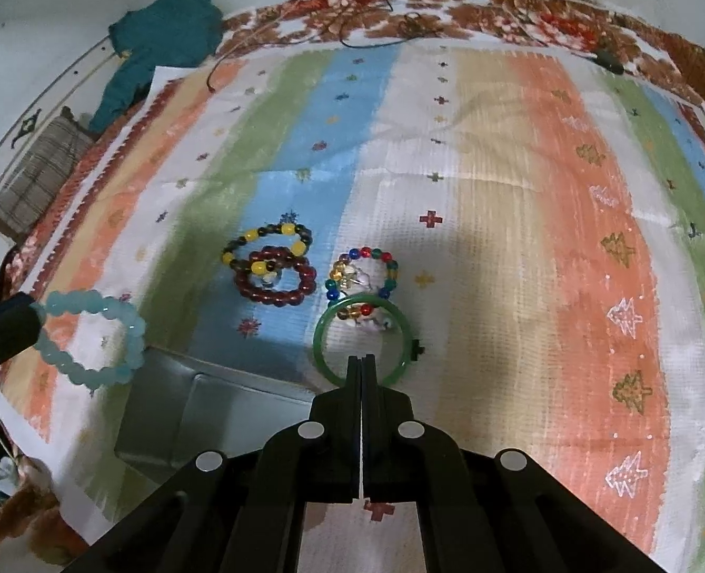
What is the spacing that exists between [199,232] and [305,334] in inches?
7.19

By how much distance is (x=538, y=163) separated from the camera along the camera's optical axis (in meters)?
0.288

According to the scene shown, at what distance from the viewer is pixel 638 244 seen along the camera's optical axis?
8.88 inches

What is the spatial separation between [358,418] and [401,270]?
18.7 centimetres

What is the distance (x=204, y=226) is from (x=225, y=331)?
0.137m

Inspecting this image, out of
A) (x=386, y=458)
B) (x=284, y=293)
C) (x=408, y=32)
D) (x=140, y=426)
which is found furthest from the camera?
(x=408, y=32)

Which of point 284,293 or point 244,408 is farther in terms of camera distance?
point 284,293

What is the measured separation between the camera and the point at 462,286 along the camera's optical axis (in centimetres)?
24.4

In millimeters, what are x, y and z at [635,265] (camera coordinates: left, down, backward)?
(-267, -21, -218)

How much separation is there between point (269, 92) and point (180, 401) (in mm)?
481

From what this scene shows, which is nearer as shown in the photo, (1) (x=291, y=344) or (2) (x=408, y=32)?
(1) (x=291, y=344)

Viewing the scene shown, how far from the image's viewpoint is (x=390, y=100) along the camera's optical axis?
38.6 centimetres

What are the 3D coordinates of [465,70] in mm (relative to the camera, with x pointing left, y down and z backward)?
(-173, -341, -404)

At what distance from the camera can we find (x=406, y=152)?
0.325m

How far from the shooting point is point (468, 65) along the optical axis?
0.412 meters

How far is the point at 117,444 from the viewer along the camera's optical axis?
16.0 centimetres

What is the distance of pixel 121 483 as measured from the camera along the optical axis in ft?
0.657

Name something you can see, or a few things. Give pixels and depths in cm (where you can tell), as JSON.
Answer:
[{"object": "folded plaid cloth", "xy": [40, 173]}, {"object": "dark red bead bracelet", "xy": [275, 278]}, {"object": "grey metal tray", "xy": [219, 420], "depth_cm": 22.9}, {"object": "multicoloured bead bracelet", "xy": [364, 273]}, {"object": "black-and-yellow bead bracelet", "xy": [267, 241]}, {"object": "green bangle", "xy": [364, 344]}]
